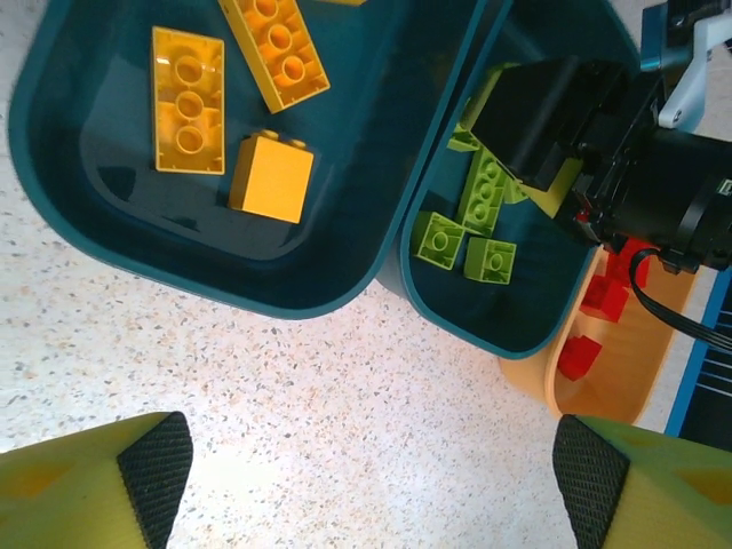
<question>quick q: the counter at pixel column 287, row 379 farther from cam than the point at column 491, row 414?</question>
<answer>nope</answer>
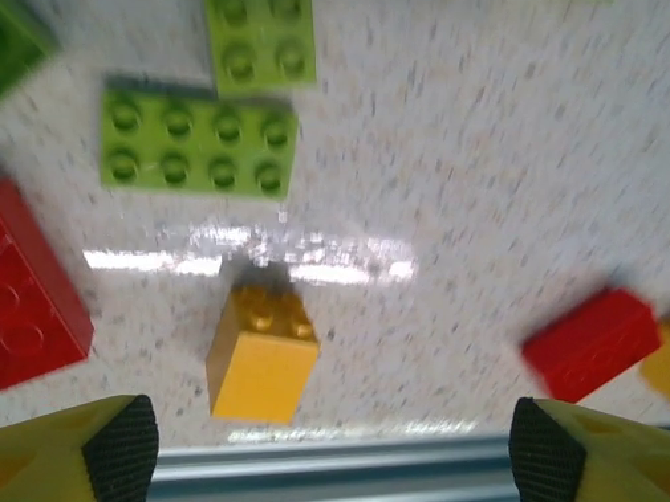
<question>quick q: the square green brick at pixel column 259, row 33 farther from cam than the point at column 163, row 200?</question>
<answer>nope</answer>
